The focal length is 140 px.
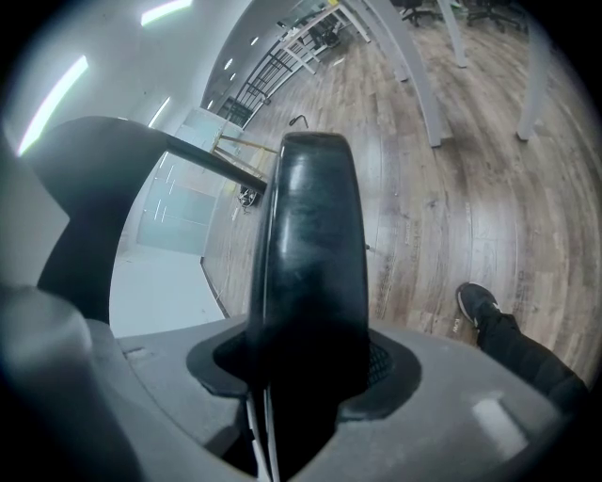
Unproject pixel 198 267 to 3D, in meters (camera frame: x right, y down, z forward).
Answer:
(-2.940, 0.688, 3.391)

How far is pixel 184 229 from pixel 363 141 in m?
5.072

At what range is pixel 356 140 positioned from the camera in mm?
777

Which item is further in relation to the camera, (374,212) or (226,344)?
(374,212)

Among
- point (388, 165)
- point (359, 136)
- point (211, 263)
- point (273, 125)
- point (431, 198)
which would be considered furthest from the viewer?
point (211, 263)

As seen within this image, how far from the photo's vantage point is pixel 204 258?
158.17 inches

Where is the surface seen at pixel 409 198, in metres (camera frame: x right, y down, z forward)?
(0.469, -0.199, 0.524)

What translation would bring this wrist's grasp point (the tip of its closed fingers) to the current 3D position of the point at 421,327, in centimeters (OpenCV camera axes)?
(46.6, 27.3, 29.8)

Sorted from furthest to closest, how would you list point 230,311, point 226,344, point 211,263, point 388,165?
point 211,263 → point 230,311 → point 388,165 → point 226,344

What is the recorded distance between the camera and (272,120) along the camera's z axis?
221.0 cm

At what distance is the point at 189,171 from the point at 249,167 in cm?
429.4

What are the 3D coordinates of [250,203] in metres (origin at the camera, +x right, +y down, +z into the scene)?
(-0.640, -0.478, 1.627)

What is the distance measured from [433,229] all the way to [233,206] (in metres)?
2.774

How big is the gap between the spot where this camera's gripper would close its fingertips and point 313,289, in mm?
46

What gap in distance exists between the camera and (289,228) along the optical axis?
0.080 metres

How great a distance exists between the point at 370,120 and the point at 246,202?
154.0 centimetres

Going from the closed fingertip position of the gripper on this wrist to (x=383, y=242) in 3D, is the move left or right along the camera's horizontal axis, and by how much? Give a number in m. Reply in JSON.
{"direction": "right", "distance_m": 0.368}

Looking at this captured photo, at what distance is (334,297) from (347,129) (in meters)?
1.204

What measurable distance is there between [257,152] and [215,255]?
7.814 feet

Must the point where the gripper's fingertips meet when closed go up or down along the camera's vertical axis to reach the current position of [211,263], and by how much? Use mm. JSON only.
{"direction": "down", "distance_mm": 428}

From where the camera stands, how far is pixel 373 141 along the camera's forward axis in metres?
0.687

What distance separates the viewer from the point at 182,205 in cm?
355.5

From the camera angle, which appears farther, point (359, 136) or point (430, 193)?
point (359, 136)

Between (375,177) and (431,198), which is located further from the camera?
(375,177)

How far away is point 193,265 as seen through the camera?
346.6cm

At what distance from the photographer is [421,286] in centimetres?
44.4

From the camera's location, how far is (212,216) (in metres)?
4.262
